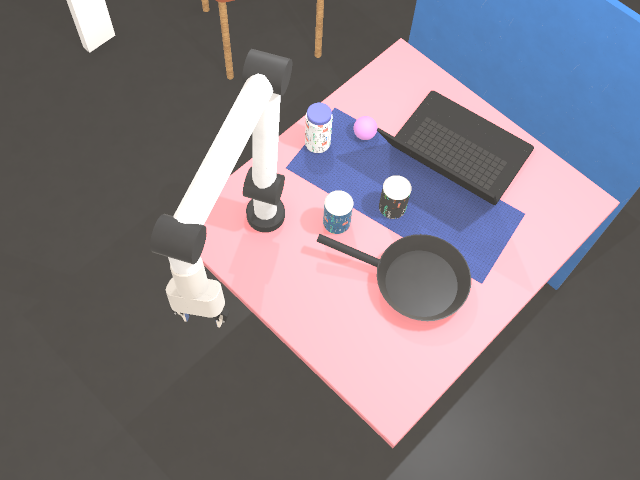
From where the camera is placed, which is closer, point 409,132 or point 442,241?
point 442,241

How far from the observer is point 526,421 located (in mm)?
2519

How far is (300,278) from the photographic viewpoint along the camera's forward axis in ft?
6.406

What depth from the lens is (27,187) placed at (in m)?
2.853

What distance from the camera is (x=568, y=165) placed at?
2.136 m

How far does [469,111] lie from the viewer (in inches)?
86.33

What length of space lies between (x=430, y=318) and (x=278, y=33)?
5.840ft

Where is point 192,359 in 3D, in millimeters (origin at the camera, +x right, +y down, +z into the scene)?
(-432, 405, 2575)

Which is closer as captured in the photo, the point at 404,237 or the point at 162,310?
the point at 404,237

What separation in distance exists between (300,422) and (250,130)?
1.263m

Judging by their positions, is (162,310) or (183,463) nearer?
(183,463)

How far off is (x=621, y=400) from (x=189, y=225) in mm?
1780

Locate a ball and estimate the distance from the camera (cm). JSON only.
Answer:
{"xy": [365, 128], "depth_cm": 209.6}

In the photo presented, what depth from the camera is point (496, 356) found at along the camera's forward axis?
261.7 cm

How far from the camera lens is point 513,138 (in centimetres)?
215.6

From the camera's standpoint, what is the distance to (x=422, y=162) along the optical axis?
6.890 ft

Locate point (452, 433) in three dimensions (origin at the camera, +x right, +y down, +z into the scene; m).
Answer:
(0.435, 0.635, 2.493)

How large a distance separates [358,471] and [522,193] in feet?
3.372
